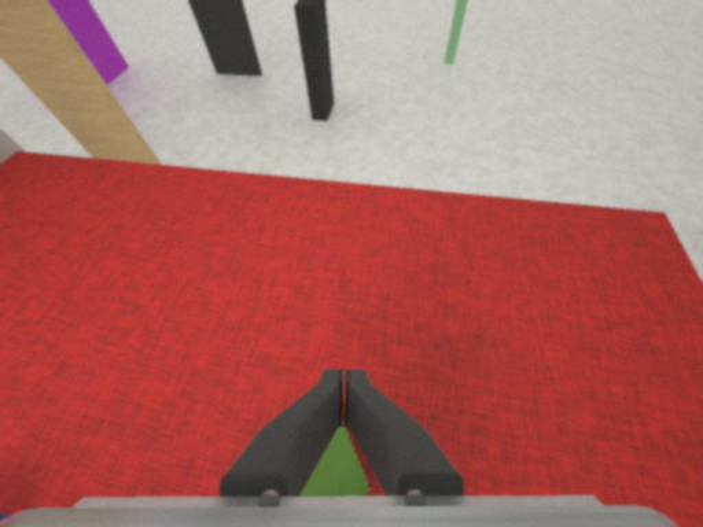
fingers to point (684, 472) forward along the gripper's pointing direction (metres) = 0.12
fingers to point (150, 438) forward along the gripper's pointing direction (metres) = 0.16
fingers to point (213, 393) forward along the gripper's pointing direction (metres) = 0.19
